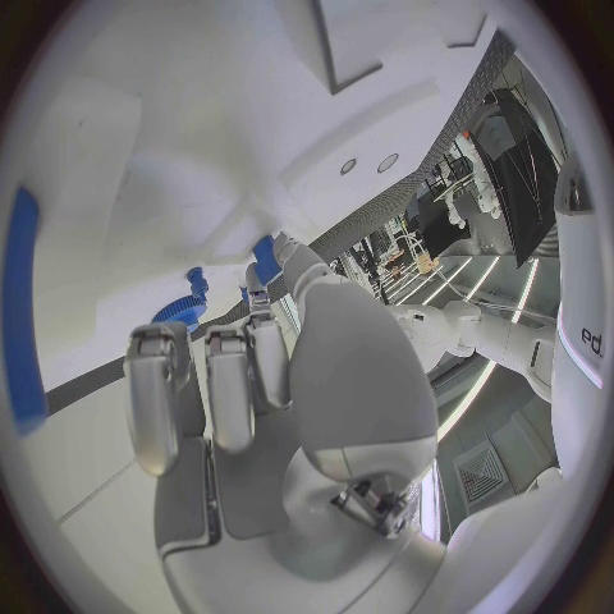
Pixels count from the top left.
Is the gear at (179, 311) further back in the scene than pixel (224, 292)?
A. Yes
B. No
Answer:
B
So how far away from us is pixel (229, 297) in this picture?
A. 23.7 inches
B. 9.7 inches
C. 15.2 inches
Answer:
B
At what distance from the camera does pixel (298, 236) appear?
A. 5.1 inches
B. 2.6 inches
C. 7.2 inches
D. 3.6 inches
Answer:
C
